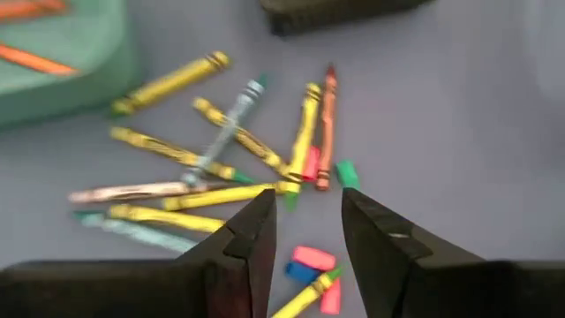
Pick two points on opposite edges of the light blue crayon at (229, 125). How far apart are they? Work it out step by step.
Real size ~ 9.1 cm
Edges: (189, 184), (265, 75)
Apparent size = sqrt((265 - 189)**2 + (184 - 75)**2) = 133 px
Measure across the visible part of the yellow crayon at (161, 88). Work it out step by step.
Real size ~ 8.3 cm
Edges: (113, 112), (226, 56)
Apparent size = sqrt((226 - 113)**2 + (112 - 56)**2) = 126 px
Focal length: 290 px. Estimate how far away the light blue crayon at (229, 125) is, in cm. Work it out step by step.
Distance = focal length * real size / apparent size = 290 * 9.1 / 133 = 19.8 cm
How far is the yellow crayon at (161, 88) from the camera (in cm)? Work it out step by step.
Distance = focal length * real size / apparent size = 290 * 8.3 / 126 = 19.1 cm
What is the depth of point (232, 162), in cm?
19.4
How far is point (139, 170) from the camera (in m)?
0.186
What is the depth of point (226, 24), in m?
0.209
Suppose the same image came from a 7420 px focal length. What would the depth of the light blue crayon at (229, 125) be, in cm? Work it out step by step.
Distance = focal length * real size / apparent size = 7420 * 9.1 / 133 = 507.7 cm
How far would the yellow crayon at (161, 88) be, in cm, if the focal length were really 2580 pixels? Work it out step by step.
Distance = focal length * real size / apparent size = 2580 * 8.3 / 126 = 170.0 cm
